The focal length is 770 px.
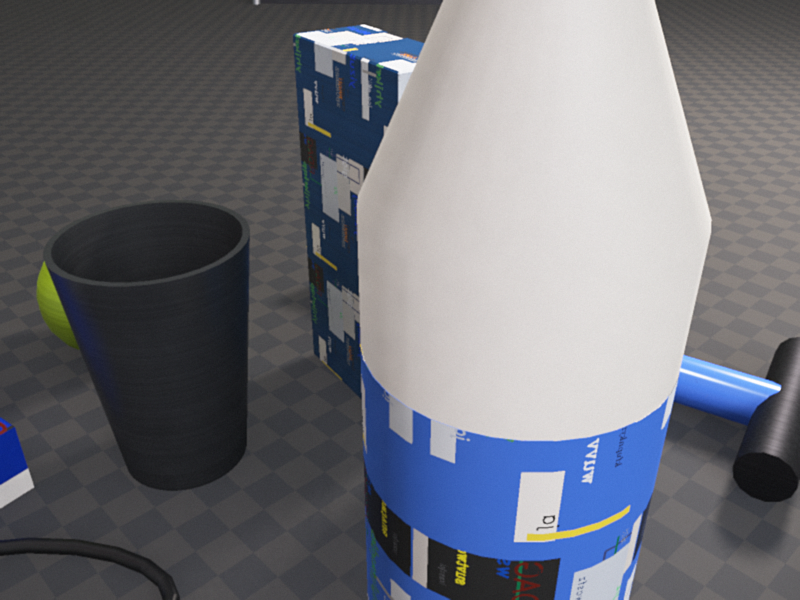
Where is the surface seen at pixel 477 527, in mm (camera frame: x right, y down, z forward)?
(17, 50, 169)

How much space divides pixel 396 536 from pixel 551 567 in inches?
1.49

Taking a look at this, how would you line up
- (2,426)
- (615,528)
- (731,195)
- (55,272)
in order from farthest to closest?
(731,195) > (2,426) > (55,272) > (615,528)

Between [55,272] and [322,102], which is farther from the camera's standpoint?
[322,102]

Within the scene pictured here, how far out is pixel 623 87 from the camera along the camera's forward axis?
0.135 metres

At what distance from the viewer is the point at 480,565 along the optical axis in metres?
0.175

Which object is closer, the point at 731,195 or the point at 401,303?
the point at 401,303

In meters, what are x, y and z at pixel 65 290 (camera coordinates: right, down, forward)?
(-0.128, -0.004, 0.294)

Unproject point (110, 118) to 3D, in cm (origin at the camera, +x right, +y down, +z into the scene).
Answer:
(-31.9, -20.0, 84.6)

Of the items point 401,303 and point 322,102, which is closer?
point 401,303

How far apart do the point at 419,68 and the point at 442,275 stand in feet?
0.137

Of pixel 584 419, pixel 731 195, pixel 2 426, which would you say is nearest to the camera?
pixel 584 419

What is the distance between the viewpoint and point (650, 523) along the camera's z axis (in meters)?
0.335

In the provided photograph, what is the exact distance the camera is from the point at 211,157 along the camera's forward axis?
737 mm

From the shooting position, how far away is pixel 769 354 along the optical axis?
44.8 cm

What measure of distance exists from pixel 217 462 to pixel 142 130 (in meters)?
0.555

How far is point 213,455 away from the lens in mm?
348

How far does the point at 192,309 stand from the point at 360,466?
11.8cm

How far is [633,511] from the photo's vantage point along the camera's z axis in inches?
7.01

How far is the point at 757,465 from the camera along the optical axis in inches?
13.38

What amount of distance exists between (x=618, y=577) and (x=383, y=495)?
0.061m

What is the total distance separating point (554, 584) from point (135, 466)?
9.12 inches

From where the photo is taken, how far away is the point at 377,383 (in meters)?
0.172
